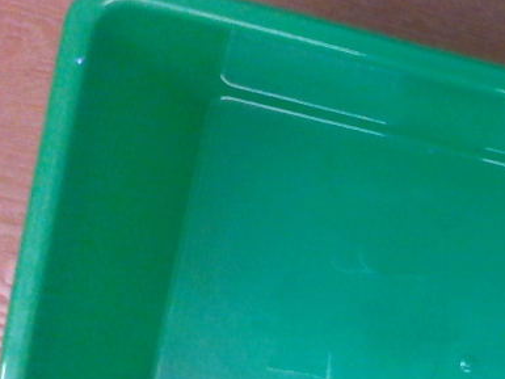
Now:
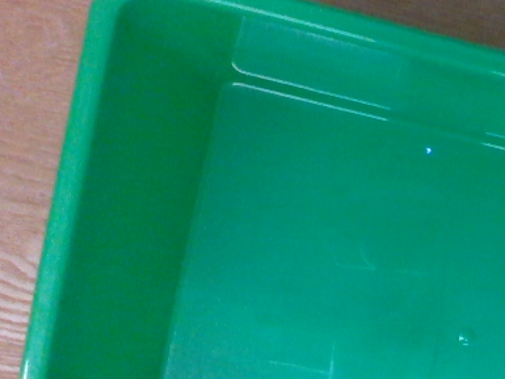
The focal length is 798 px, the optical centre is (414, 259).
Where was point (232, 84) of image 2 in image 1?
[221, 98]
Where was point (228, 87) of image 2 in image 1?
[217, 100]
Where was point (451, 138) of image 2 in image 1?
[452, 154]
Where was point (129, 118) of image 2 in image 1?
[108, 137]
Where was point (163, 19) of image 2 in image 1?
[144, 31]
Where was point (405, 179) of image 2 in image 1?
[404, 197]
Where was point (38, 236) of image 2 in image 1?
[16, 255]
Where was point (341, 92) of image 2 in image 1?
[336, 106]
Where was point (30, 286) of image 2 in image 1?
[8, 310]
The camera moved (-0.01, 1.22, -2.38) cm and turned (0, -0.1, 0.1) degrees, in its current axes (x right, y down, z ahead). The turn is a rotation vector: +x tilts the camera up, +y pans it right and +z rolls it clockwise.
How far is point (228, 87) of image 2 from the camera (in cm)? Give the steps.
In image 1: (217, 100)
Lens distortion: small
With the camera's turn undone = (217, 100) rotated by (0, 0.1, -0.1) degrees = (218, 100)
Parallax in y = 100 − 87 = 13 px
Pixels from centre = 100 − 259 = -159 px
Depth = (focal length × move down − pixels from centre × move ahead) / parallax = (798 × 1.22 − (-159) × (-2.38)) / 13 = (973.56 − 378.42) / 13 = 595.14 / 13 = 45.8 cm
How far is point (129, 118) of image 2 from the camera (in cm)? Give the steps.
In image 1: (108, 137)
Lens distortion: small
With the camera's turn undone = (108, 137) rotated by (0, 0.1, -0.1) degrees = (109, 138)
Parallax in x = 109 − 129 = -20 px
Pixels from centre = 109 − 414 = -305 px
Depth = (focal length × move right − pixels from centre × move ahead) / parallax = (798 × (-0.01) − (-305) × (-2.38)) / (-20) = (-7.98 − 725.9) / (-20) = -733.88 / (-20) = 36.7 cm
